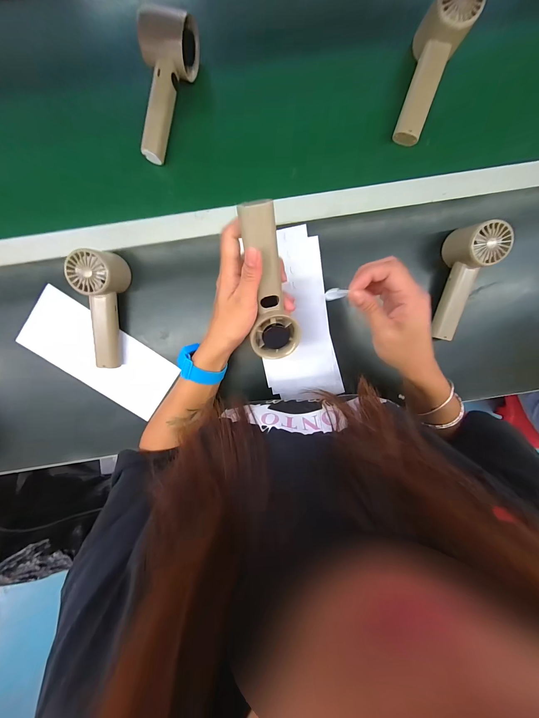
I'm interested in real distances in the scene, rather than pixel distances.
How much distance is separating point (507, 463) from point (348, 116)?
51.0cm

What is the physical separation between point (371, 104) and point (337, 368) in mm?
392

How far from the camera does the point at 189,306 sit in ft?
1.312

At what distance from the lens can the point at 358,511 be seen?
0.179 metres

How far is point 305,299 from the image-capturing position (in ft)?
1.297

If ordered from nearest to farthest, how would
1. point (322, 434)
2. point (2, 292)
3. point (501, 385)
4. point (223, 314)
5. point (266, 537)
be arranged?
point (266, 537) → point (322, 434) → point (223, 314) → point (2, 292) → point (501, 385)

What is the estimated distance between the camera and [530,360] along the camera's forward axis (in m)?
0.614

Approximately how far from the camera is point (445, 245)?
38.7 centimetres

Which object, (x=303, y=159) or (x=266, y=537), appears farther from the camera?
(x=303, y=159)

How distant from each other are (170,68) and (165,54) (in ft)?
0.038

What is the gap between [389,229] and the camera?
38.1 centimetres

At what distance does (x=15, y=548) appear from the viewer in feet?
2.011

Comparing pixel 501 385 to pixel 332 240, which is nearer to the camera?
pixel 332 240

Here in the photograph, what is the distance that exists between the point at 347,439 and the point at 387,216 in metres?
0.325

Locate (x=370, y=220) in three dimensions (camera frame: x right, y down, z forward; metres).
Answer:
(0.144, -0.198, 0.379)

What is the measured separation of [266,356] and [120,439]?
0.298 metres

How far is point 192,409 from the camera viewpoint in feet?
1.078

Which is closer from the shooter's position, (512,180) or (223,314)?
(223,314)

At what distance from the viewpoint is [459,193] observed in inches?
14.58

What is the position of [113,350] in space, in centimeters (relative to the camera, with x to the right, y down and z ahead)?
(-22.3, -1.3, 37.9)

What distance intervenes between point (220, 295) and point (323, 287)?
7.13 inches

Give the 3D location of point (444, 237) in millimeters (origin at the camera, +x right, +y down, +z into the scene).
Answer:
(254, -177, 384)

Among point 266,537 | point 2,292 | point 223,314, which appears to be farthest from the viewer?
point 2,292
